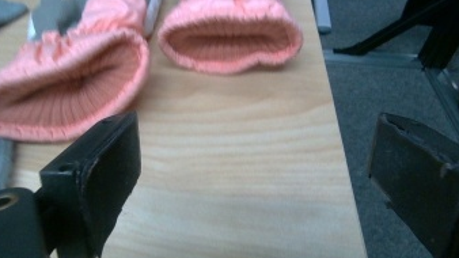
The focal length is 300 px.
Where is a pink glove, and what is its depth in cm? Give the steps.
Position in the image: (230, 30)
Endpoints: (171, 12), (287, 12)
Apparent span = 287 - 171 = 116 px
True span: about 7.7 cm
Distance from the camera = focal length * true span / apparent span = 300 * 7.7 / 116 = 19.9 cm
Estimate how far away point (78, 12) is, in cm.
22.4
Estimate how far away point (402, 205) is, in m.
0.080
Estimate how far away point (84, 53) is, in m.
0.158
